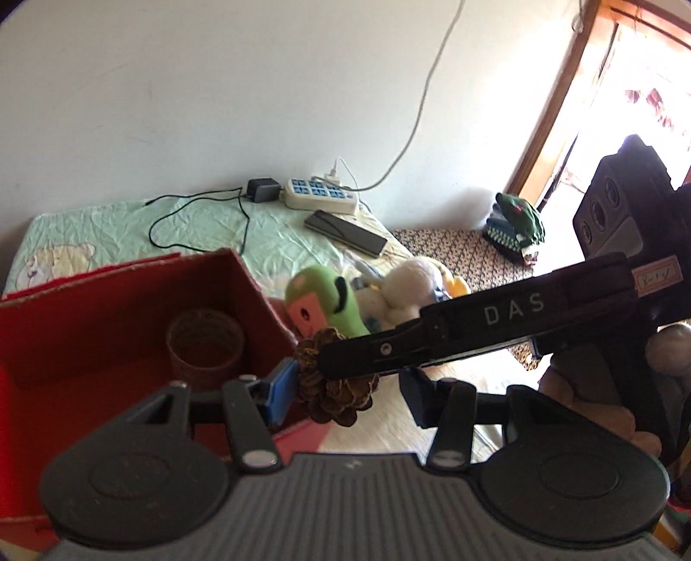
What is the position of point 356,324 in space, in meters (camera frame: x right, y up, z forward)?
(0.000, -0.039, 0.327)

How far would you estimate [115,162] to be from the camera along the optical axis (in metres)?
0.45

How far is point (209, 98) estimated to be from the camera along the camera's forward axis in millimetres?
484

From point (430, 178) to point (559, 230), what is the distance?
1090 millimetres

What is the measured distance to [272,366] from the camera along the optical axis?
26.9cm

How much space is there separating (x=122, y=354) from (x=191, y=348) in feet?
0.28

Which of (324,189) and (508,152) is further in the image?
(508,152)

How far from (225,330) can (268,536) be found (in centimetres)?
31.5

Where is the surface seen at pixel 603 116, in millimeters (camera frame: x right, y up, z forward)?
(1444, 992, 1252)

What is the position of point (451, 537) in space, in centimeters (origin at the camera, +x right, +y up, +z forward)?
(1.6, -4.1, 3.9)

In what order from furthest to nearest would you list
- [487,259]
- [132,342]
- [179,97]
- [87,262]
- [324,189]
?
[487,259]
[324,189]
[179,97]
[87,262]
[132,342]

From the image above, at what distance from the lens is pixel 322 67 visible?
0.56 metres

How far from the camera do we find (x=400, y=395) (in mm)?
377

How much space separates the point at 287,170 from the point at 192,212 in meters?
0.25

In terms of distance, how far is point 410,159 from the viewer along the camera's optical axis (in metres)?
0.89

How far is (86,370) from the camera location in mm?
246

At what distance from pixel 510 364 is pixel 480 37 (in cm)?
89.4

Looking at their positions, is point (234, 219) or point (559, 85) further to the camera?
point (559, 85)

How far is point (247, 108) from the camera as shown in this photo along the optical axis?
54.5cm

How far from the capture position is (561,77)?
0.97 metres

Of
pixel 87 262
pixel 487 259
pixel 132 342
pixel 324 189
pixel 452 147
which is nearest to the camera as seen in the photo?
pixel 132 342

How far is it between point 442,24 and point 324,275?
0.77m

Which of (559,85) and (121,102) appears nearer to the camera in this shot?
(121,102)
